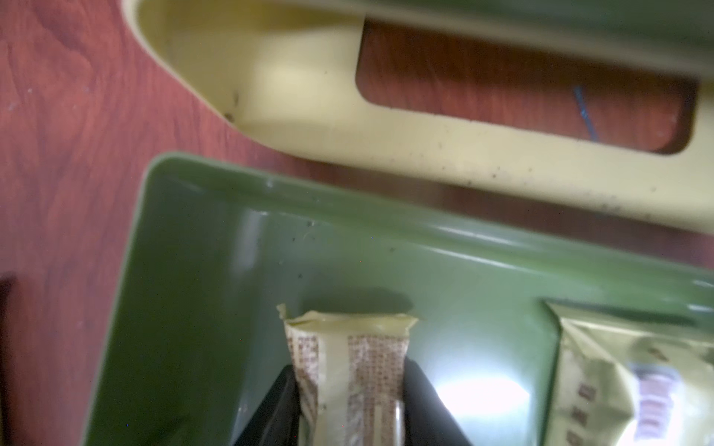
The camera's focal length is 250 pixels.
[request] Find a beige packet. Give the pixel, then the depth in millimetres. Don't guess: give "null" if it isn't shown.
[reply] (347, 379), 75 millimeters
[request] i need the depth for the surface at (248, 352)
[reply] 101 millimeters.
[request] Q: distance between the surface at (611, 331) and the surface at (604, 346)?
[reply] 6 millimeters.
